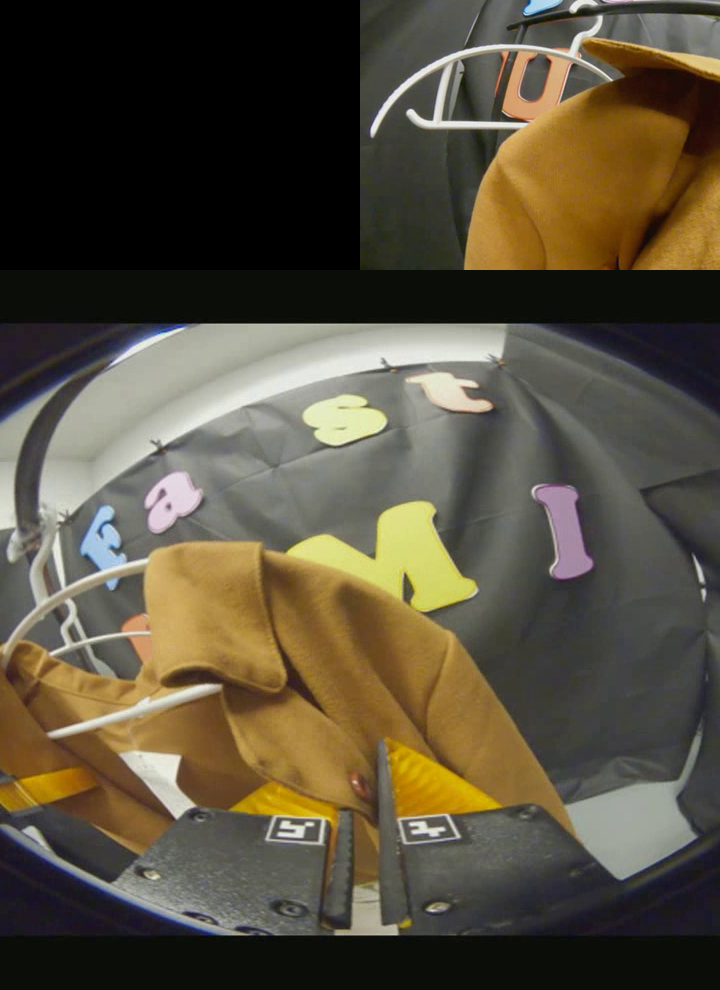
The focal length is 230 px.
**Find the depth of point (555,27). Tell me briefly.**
About 72.0 cm.

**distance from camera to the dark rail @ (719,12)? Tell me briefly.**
11.5 cm, roughly.

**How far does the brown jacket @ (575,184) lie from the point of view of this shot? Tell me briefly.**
Looks like 9.5 cm.

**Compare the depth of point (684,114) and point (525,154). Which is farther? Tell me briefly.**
Looks like point (525,154).

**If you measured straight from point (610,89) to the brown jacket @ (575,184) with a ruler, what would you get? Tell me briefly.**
Looks like 4.8 cm.

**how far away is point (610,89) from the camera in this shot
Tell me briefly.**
9.2 cm.

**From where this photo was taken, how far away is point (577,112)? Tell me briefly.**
9.5 cm.

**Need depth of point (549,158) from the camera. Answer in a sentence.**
I'd say 9.9 cm.

